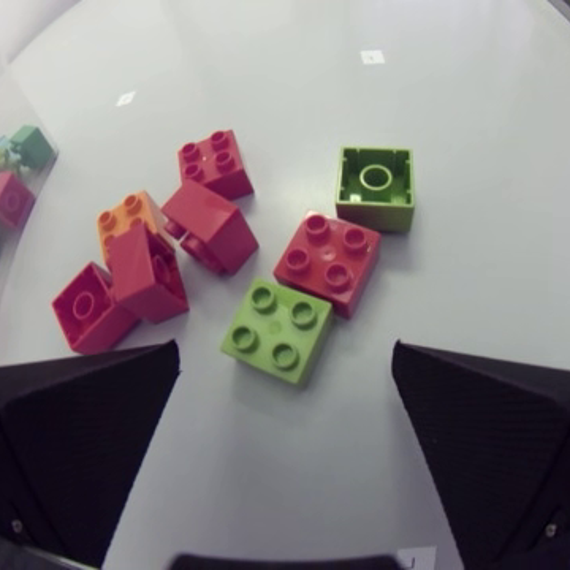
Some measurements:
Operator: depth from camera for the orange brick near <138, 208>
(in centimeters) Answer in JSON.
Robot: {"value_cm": 16.5}
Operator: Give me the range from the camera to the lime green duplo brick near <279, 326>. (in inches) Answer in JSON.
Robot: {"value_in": 4.9}
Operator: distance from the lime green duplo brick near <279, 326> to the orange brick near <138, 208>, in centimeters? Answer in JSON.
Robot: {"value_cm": 9.4}
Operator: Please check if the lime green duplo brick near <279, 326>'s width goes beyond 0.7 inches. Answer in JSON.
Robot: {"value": true}
